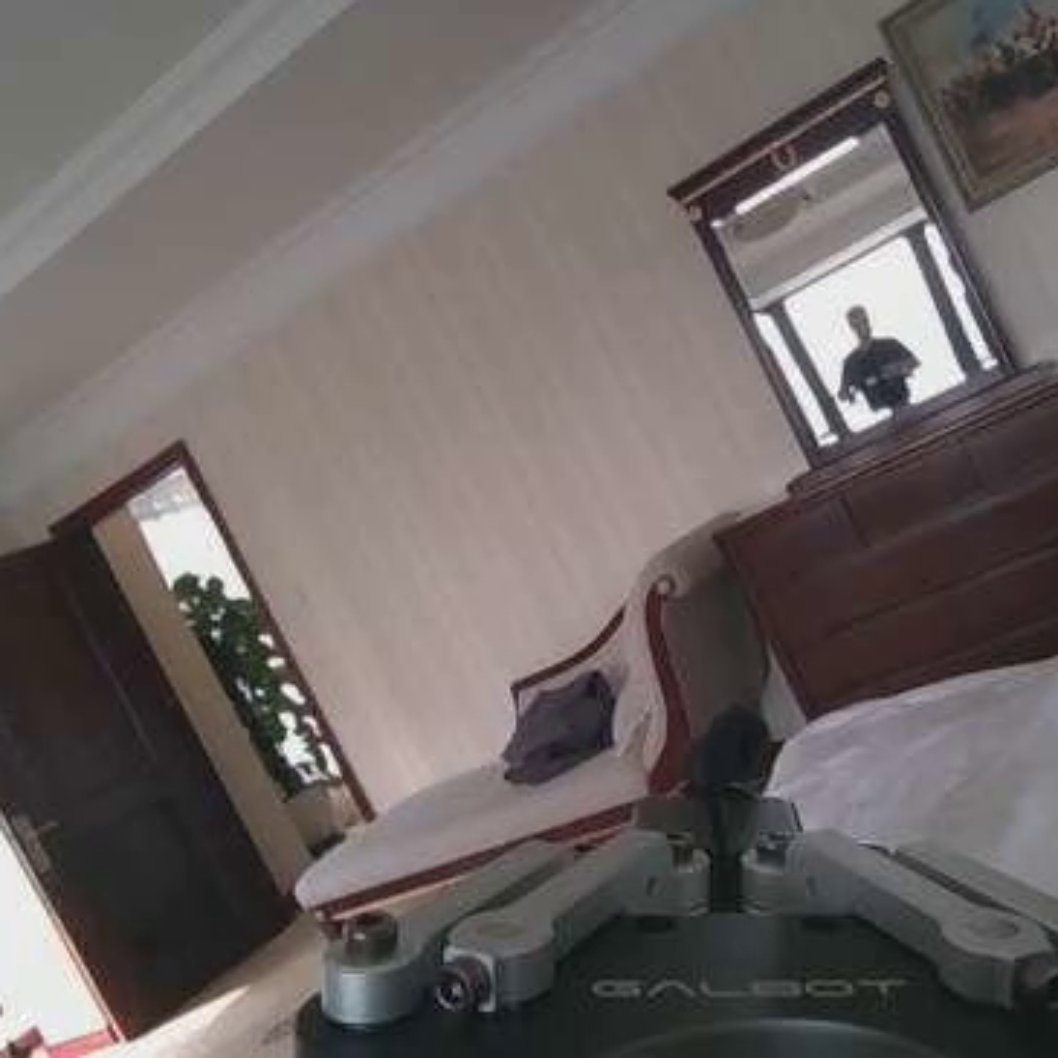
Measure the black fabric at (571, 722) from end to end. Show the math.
Actual span ≈ 41.8 cm
Edges: (503, 757), (612, 702)
Apparent span = √((612 - 503)² + (757 - 702)²) = 122 px
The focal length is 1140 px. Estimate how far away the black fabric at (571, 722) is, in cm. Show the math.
Depth = focal length · actual span / apparent span = 1140 · 41.8 / 122 = 390.6 cm
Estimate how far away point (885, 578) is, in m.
3.19
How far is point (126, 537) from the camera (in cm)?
513.2
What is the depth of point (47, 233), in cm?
328.1
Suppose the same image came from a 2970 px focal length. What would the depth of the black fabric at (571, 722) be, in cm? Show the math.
Depth = focal length · actual span / apparent span = 2970 · 41.8 / 122 = 1017.6 cm
